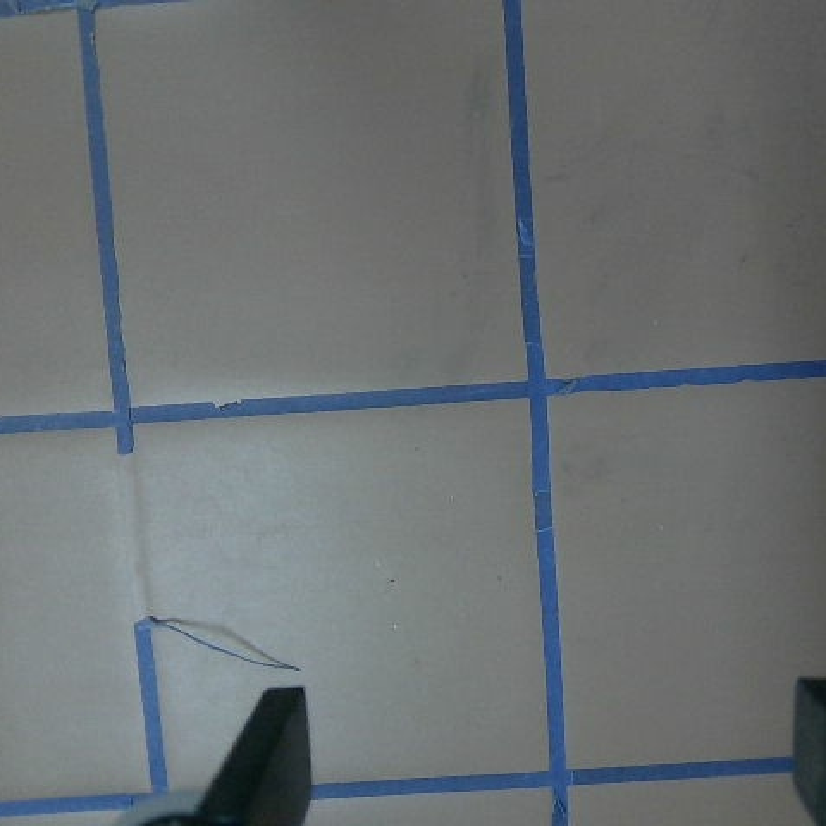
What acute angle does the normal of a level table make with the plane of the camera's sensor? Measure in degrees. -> 82
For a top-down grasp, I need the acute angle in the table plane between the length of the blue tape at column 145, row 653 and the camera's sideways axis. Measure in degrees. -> 86
